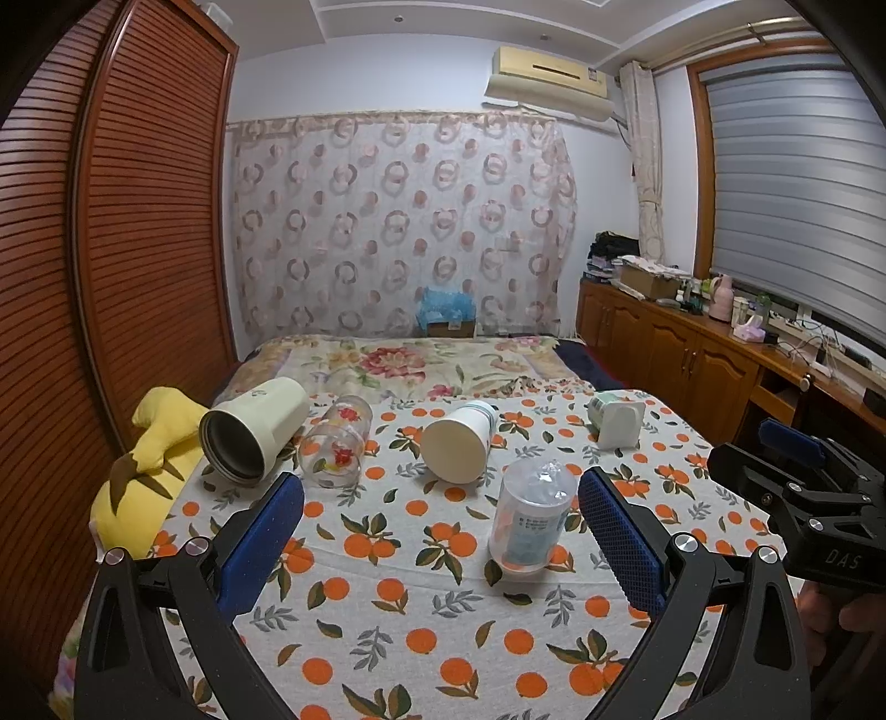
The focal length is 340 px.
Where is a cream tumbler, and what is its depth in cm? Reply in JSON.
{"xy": [252, 427], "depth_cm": 28.9}
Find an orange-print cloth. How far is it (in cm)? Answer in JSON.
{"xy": [388, 610], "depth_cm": 20.7}
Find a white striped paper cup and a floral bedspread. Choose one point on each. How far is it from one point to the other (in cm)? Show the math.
White striped paper cup: at (460, 441), depth ≈ 32.4 cm
Floral bedspread: at (416, 360), depth ≈ 135.8 cm
Gap in the image plane ≈ 17.5 cm
Depth gap = 135.8 - 32.4 = 103.4 cm
Distance = √(gap in the image plane² + depth gap²) = √(17.5² + 103.4²) = 104.9 cm
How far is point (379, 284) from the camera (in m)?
2.138
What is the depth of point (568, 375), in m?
1.271
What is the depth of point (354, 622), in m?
0.194
